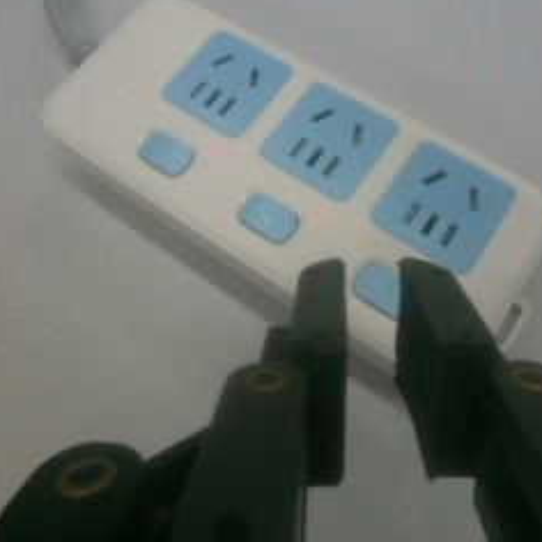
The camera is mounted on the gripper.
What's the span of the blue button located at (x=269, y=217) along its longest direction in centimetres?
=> 1.8 cm.
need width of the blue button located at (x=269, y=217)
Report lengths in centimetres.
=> 1.1 cm.
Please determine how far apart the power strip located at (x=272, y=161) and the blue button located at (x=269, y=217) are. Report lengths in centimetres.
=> 1.9 cm.
